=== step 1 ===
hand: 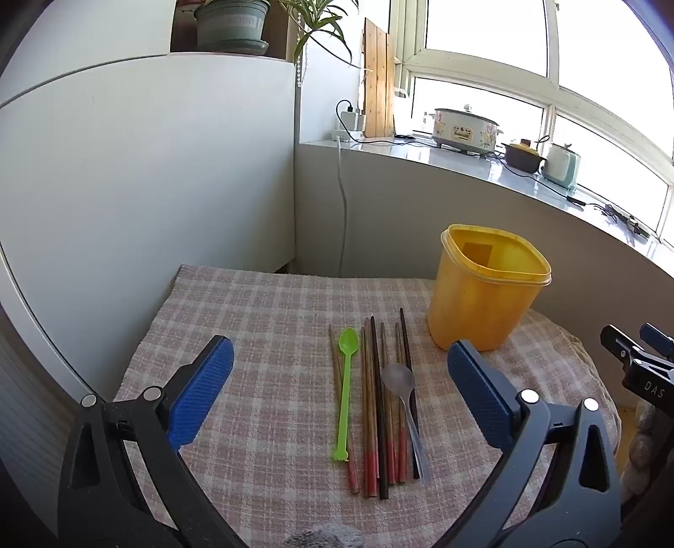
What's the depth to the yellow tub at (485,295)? Measured from the camera, the yellow tub at (485,295) is 26.4cm away.
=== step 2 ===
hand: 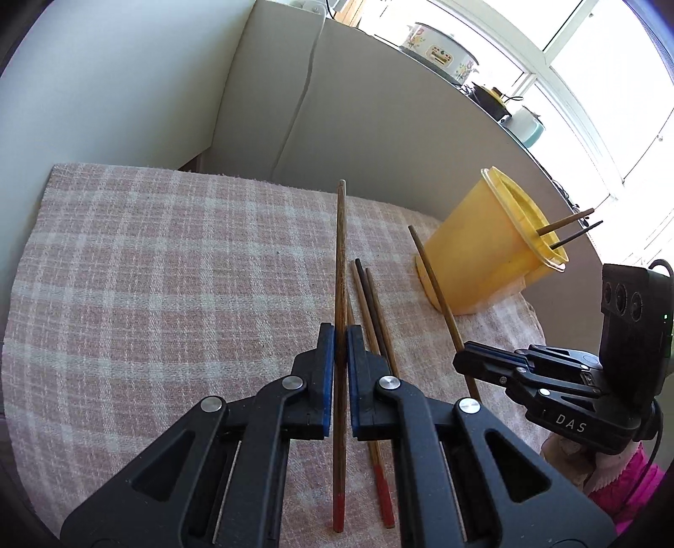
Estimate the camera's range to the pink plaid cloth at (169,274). The range from the camera to the pink plaid cloth at (169,274) is 15.7cm.
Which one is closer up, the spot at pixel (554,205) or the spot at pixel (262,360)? Looking at the spot at pixel (554,205) and the spot at pixel (262,360), the camera sits closer to the spot at pixel (262,360).
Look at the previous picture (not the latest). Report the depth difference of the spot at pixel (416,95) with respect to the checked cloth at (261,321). How much farther the spot at pixel (416,95) is than the checked cloth at (261,321) from the camera: 71.6cm.
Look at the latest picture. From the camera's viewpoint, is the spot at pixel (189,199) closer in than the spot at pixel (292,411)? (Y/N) N
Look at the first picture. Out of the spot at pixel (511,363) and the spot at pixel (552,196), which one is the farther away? When the spot at pixel (511,363) and the spot at pixel (552,196) are compared by camera distance, the farther is the spot at pixel (552,196).
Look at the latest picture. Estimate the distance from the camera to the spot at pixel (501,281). The estimated depth of the spot at pixel (501,281) from the camera is 22.0cm.
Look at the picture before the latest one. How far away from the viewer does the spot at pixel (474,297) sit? Looking through the camera, the spot at pixel (474,297) is about 27.2cm away.
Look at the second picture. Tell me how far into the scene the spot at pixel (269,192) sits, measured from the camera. The estimated depth of the spot at pixel (269,192) from the camera is 24.7cm.
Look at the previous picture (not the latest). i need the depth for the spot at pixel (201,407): The spot at pixel (201,407) sits 7.2cm from the camera.
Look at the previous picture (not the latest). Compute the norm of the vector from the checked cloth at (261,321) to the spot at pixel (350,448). distance from the checked cloth at (261,321) to the spot at pixel (350,448) is roughly 22.1cm
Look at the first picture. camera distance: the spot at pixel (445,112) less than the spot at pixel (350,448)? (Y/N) N
